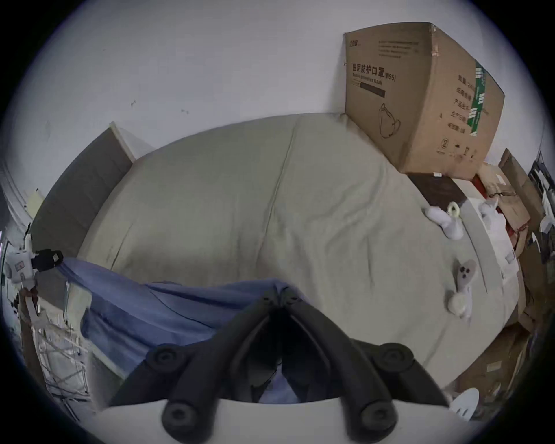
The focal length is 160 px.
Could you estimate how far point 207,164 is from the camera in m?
0.552

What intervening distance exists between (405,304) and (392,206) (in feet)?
0.763

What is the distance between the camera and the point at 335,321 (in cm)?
22.5

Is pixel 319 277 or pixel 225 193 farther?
pixel 225 193

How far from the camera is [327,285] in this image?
0.263 metres

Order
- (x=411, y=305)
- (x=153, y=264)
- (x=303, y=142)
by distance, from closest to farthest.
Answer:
(x=411, y=305)
(x=153, y=264)
(x=303, y=142)

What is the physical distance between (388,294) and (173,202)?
1.980 feet

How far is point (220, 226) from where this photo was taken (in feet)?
1.213

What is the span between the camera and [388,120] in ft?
1.353

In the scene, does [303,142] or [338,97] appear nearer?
[303,142]

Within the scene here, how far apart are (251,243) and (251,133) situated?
0.562m

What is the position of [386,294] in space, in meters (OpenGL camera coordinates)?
(0.195, -0.129, -0.233)

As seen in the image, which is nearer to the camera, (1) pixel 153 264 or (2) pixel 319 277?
(2) pixel 319 277

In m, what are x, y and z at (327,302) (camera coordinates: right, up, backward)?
(0.083, -0.134, -0.245)

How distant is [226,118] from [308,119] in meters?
0.464

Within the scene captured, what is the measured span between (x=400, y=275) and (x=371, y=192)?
0.720ft

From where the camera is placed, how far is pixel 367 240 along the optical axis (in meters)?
0.300

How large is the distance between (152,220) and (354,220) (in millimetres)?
569

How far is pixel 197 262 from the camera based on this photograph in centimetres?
32.0

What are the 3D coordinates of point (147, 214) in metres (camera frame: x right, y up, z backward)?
(-0.442, 0.028, -0.447)

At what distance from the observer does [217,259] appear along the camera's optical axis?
31.9 cm

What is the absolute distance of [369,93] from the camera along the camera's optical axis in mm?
461

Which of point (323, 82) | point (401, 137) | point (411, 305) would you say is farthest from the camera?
point (323, 82)
